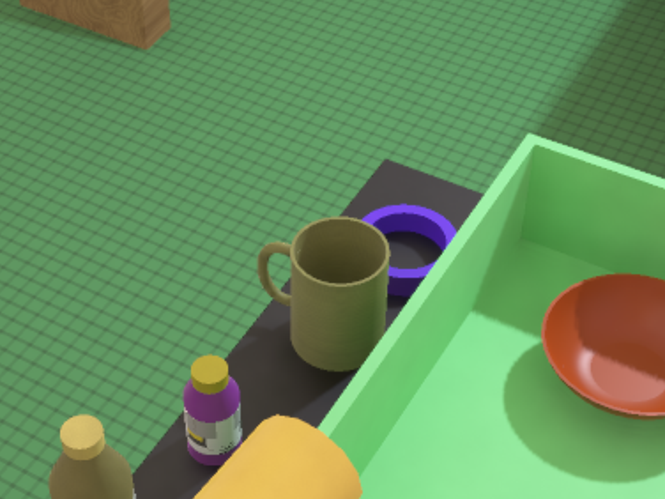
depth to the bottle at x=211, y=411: 3.7 feet
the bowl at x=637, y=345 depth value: 4.1 feet
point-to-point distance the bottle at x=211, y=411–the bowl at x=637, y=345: 1.3 feet
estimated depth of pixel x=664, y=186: 4.1 feet
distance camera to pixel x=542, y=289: 4.3 feet
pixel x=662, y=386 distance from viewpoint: 4.0 feet
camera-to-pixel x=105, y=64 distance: 9.3 feet
